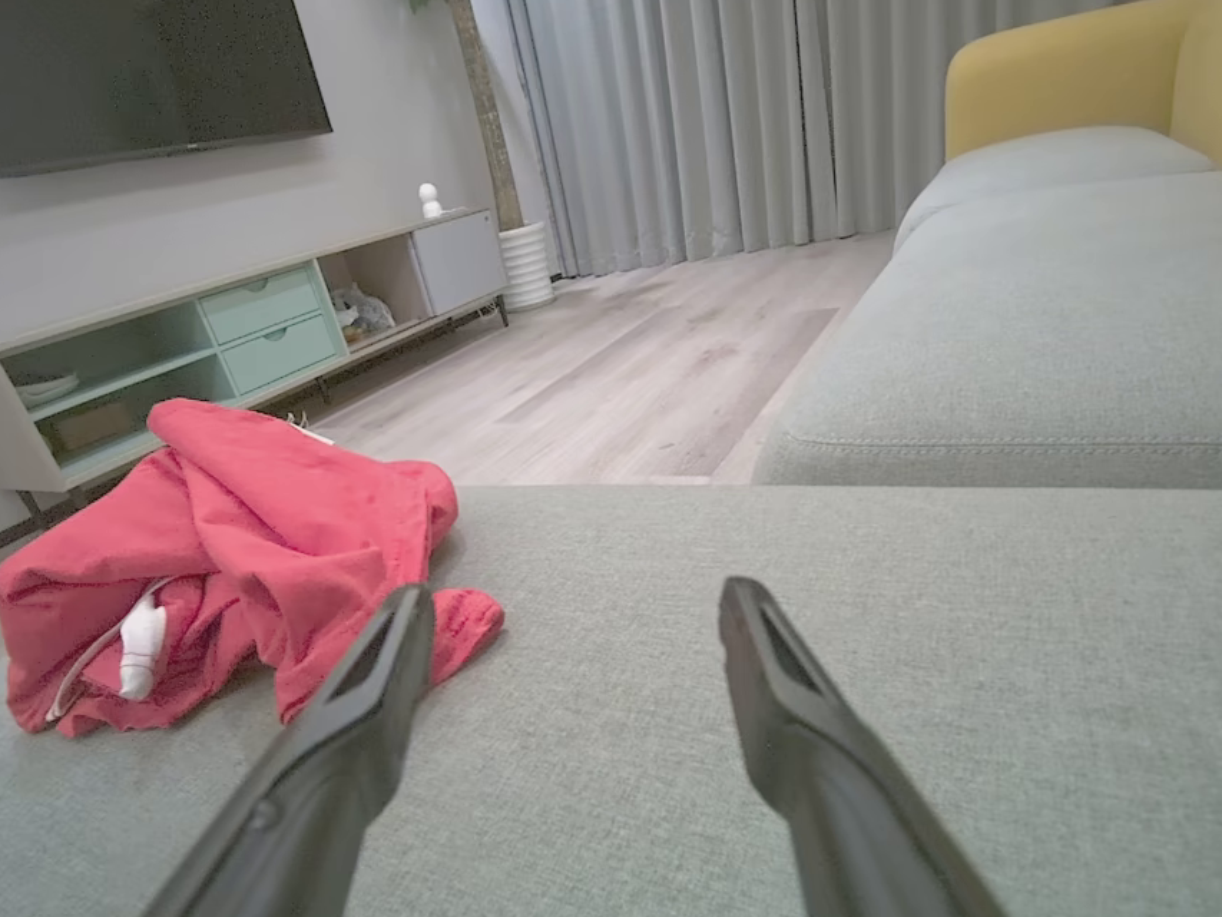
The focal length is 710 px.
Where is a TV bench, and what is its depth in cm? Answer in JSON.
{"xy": [221, 347], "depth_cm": 196.2}
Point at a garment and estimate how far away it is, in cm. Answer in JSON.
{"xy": [221, 562], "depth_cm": 28.5}
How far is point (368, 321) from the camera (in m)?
2.597
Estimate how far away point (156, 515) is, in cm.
34.5
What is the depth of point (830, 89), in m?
2.915
